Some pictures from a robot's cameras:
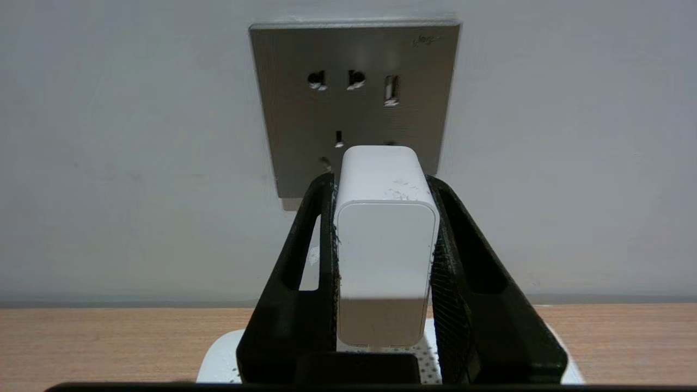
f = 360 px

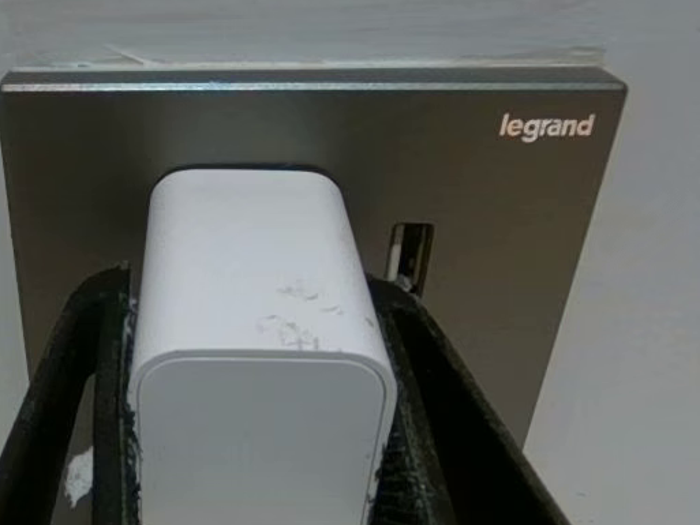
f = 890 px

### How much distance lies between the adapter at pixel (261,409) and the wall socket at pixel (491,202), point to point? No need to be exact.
around 6 cm

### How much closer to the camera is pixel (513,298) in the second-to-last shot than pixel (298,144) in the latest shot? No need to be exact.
6 cm

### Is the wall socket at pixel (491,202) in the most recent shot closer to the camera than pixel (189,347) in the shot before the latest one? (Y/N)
Y

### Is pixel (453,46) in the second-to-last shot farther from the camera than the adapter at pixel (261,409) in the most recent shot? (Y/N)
Y

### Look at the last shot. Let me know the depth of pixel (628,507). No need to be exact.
around 20 cm

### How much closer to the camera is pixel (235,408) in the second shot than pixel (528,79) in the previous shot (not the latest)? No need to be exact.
8 cm

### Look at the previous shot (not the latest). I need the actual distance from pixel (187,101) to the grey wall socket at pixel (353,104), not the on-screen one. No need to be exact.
around 9 cm

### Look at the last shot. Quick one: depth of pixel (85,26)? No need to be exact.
around 13 cm

